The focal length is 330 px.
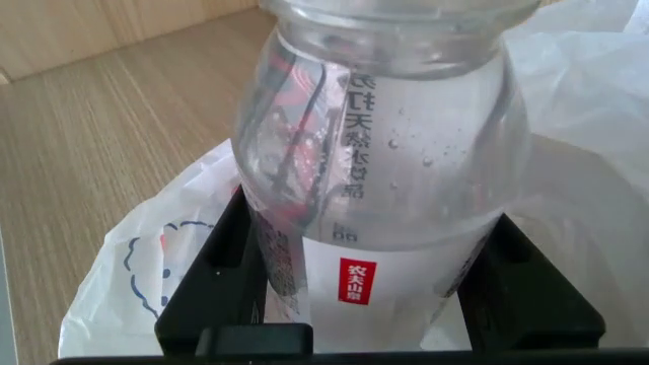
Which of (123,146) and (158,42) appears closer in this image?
(123,146)

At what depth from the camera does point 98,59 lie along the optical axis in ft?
1.273

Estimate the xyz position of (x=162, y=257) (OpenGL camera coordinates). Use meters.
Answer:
(-0.076, -0.036, -0.156)

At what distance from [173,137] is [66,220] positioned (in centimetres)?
10.6

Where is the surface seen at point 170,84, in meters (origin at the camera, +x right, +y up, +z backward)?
(-0.164, 0.104, -0.356)

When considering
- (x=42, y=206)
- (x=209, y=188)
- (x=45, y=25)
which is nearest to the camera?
(x=209, y=188)

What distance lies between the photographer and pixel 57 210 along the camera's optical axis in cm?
25.1

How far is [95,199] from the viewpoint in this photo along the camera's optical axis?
0.257 metres

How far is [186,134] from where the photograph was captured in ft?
0.999

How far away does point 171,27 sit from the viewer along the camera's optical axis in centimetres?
42.2

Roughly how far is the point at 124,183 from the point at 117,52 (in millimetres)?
223

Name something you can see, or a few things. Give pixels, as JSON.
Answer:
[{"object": "bottle", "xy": [385, 152]}, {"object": "bag", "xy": [121, 284]}]

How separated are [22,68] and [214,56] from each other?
202 millimetres

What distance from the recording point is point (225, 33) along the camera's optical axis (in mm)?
429

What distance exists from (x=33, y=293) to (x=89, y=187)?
0.286 ft

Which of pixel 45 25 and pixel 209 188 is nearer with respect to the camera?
pixel 209 188

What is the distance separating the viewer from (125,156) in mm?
287

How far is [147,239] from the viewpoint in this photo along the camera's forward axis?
160mm
